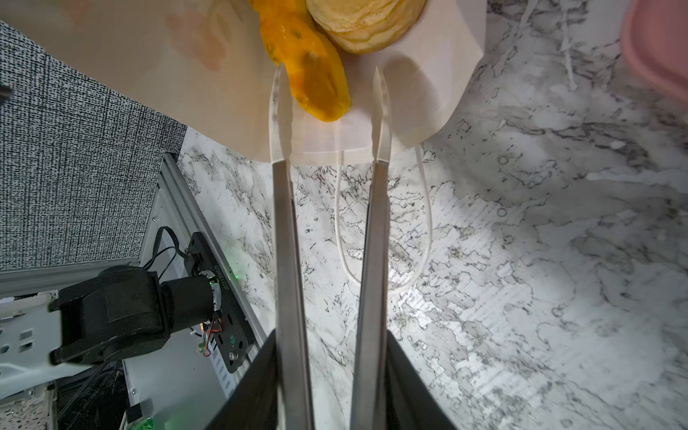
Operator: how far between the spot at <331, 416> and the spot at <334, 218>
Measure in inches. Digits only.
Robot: 6.9
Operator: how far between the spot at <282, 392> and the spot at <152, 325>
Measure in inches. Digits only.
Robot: 10.7
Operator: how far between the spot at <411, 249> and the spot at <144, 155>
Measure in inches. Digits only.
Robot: 21.6
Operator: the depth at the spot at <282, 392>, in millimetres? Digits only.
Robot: 69
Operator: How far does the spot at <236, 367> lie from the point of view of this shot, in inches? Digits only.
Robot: 12.3
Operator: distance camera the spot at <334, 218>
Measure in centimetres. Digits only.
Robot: 23.2
